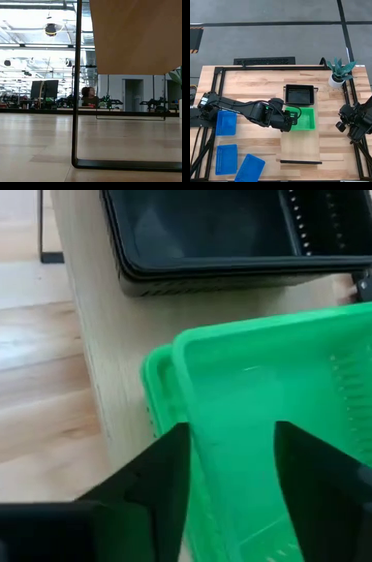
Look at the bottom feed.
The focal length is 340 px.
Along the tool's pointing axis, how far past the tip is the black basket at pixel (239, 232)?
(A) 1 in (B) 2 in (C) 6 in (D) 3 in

(C)

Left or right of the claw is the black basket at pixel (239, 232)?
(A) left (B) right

(B)

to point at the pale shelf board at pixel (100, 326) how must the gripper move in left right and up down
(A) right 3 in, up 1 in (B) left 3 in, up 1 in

(B)

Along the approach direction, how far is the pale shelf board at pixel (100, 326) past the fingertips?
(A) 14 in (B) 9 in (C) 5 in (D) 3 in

(D)

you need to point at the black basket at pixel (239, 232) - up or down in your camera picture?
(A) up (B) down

(A)

